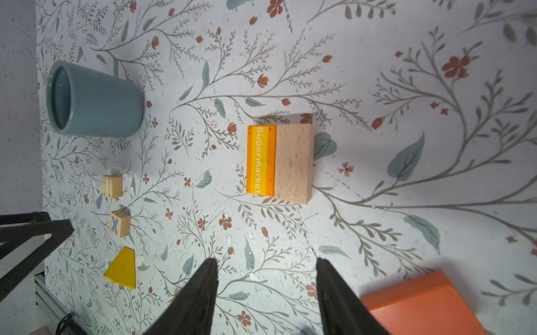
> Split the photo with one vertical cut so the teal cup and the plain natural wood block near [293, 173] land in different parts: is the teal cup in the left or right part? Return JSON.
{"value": "left"}
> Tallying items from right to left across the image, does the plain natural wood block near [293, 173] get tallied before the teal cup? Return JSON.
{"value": "yes"}
